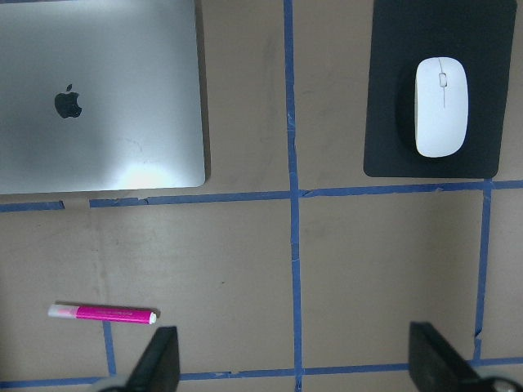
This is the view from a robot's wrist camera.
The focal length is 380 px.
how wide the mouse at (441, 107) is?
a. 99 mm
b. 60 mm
b.
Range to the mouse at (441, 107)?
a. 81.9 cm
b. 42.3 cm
b.
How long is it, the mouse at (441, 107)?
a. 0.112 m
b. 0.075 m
a.
